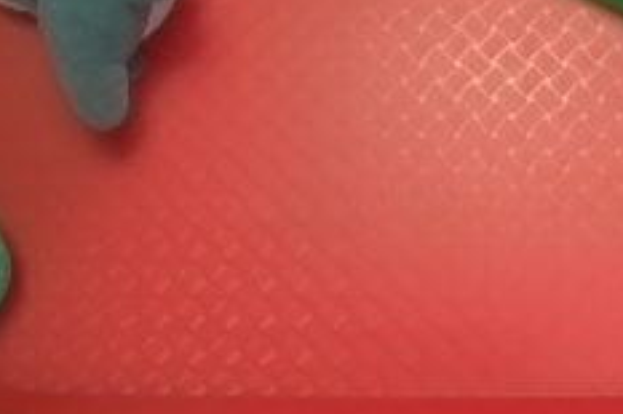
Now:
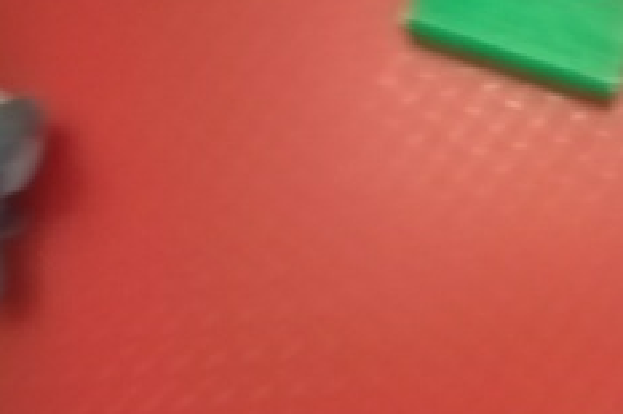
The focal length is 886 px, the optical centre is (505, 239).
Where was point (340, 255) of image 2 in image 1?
[432, 136]
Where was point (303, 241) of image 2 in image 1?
[400, 120]
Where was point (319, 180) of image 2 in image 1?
[422, 69]
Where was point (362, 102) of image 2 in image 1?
[469, 8]
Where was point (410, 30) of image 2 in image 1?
out of view
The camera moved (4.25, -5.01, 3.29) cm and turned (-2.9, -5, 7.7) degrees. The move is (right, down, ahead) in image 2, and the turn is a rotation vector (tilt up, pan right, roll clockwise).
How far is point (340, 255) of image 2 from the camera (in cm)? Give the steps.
Same point in image 1: (432, 136)
Lens distortion: small
Corrected for the turn = (432, 136) rotated by (2.9, 5, -7.7) degrees = (493, 96)
Disparity in y = 96 − 255 = -159 px
Pixels from centre = 96 − 239 = -143 px
Depth = (focal length × move down − pixels from centre × move ahead) / disparity = (886 × (-5.01) − (-143) × 3.29) / (-159) = (-4438.86 − (-470.47)) / (-159) = -3968.39 / (-159) = 25.0 cm
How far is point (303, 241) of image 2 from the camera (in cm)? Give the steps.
Same point in image 1: (400, 120)
Lens distortion: small
Corrected for the turn = (400, 120) rotated by (2.9, 5, -7.7) degrees = (459, 85)
Disparity in x = 459 − 303 = 156 px
Pixels from centre = 459 − 505 = -46 px
Depth = (focal length × move right − pixels from centre × move ahead) / disparity = (886 × 4.25 − (-46) × 3.29) / 156 = (3765.5 − (-151.34)) / 156 = 3916.84 / 156 = 25.1 cm
